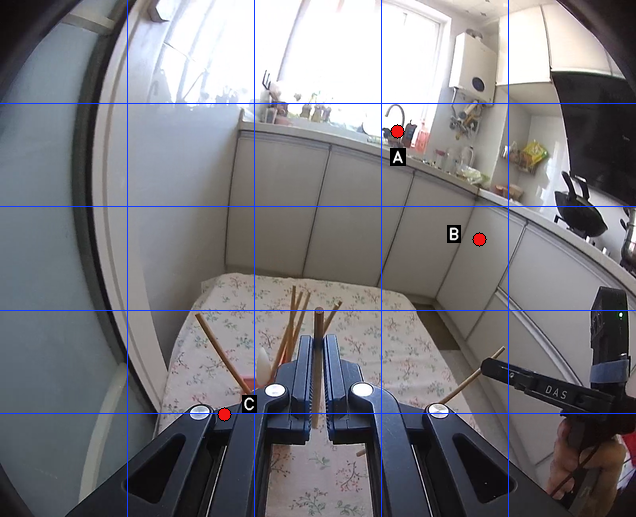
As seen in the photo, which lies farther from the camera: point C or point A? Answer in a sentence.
Point A is the farther one.

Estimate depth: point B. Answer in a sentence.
The depth is 102.9 centimetres.

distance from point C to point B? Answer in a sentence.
They're about 129.5 centimetres apart.

